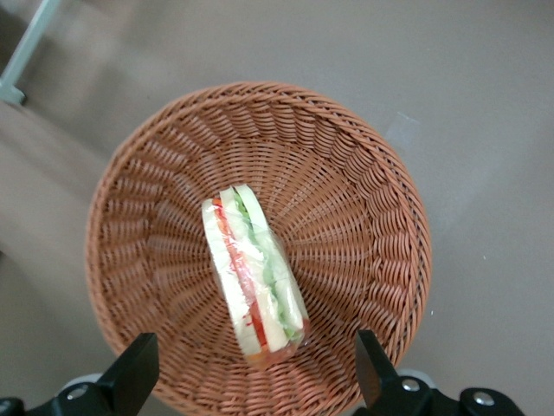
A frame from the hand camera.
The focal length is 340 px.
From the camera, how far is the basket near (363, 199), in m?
0.315

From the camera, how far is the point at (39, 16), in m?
0.319

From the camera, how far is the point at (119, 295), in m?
0.306

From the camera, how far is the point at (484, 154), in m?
0.314

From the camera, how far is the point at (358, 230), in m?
0.313

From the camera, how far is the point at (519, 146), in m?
0.311

